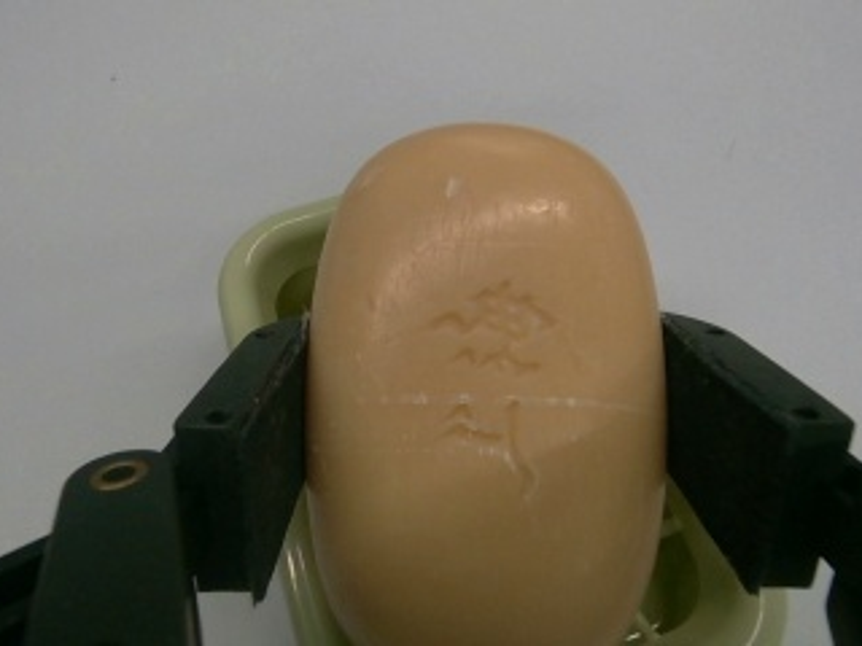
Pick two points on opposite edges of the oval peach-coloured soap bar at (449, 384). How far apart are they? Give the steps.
Real size ≈ 5.1 cm
Edge pixels: (311, 384), (661, 384)
Size in the image = 661 - 311 = 350 px
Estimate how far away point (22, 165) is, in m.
0.188
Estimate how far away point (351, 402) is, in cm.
8.0
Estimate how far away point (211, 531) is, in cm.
6.8
